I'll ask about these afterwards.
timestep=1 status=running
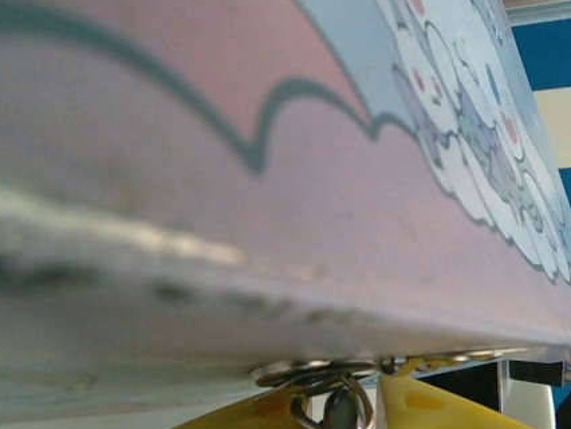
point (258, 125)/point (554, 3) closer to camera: point (258, 125)
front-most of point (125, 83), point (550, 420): point (125, 83)
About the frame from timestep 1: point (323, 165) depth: 5 cm
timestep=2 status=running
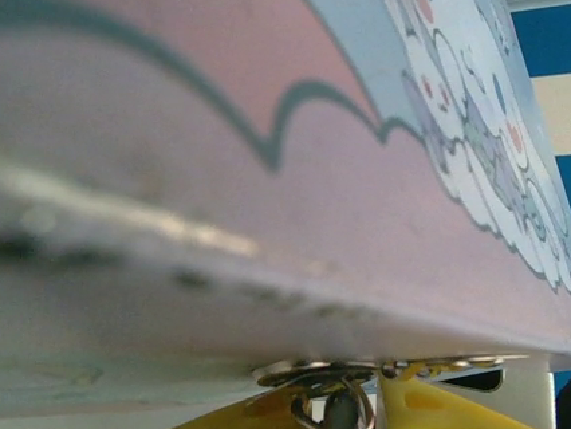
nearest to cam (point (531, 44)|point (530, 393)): point (530, 393)
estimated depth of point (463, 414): 7 cm
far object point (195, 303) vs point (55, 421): point (55, 421)
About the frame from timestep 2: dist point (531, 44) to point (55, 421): 73 cm
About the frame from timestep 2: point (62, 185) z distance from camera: 3 cm
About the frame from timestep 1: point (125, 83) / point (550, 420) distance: 18 cm
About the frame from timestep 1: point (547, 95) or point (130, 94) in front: point (130, 94)
